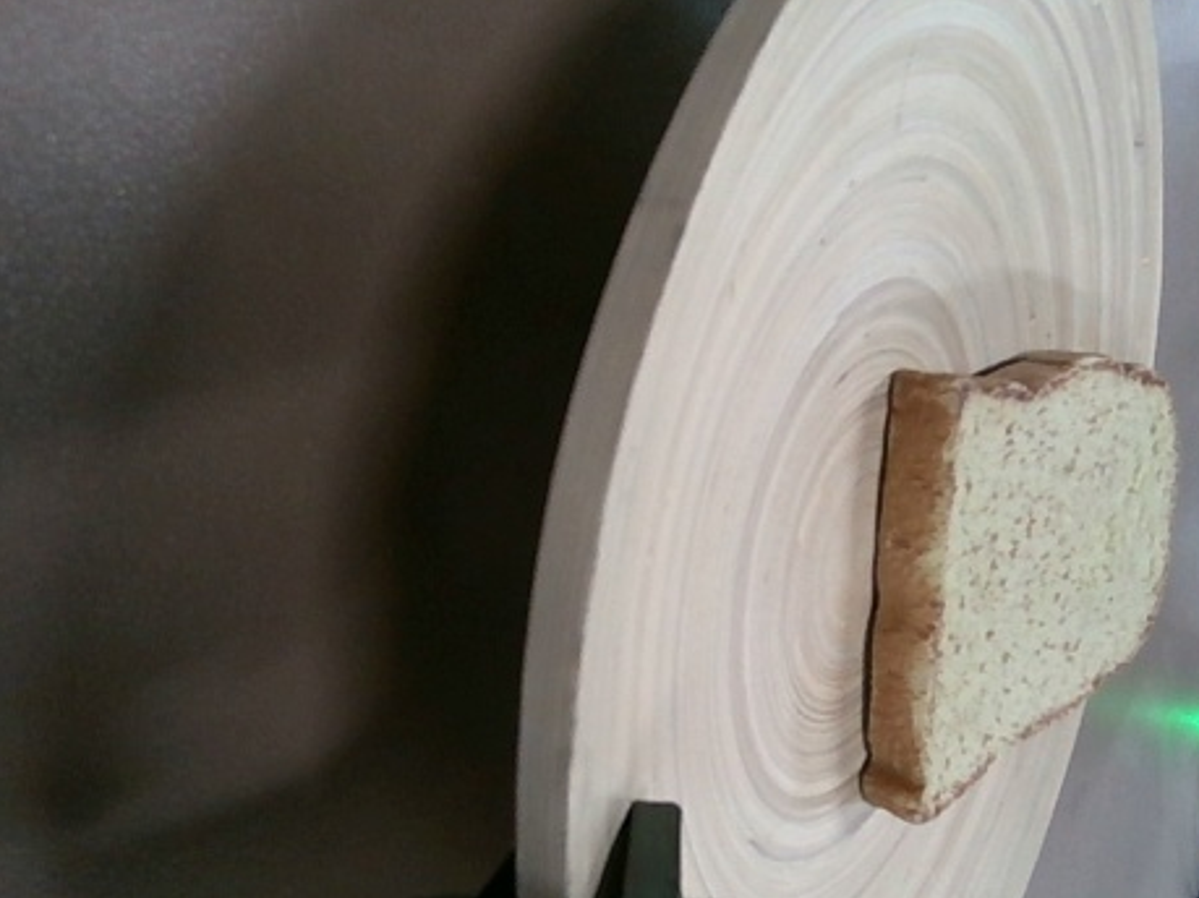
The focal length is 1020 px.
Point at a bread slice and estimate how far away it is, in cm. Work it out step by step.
Location: (1027, 486)
Opposite edges: (1009, 741), (1036, 356)
Span in pixels = sqrt((1036 - 1009)^2 + (741 - 356)^2) = 386 px
True span ≈ 10.5 cm
Distance from the camera = focal length * true span / span in pixels = 1020 * 10.5 / 386 = 27.7 cm
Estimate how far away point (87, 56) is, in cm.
11.3
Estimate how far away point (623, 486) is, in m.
0.115
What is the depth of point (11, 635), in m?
0.115
